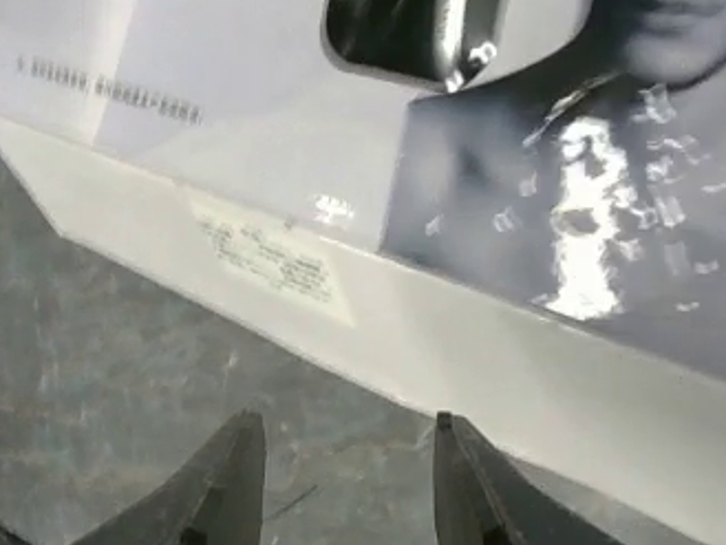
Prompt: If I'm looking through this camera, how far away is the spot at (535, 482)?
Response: 23.7 cm

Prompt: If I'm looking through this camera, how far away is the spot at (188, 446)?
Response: 33.1 cm

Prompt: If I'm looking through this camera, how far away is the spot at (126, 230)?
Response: 26.5 cm

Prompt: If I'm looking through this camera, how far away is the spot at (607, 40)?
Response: 15.6 cm

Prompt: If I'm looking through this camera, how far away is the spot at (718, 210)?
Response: 14.6 cm

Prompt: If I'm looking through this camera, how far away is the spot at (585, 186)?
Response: 16.0 cm

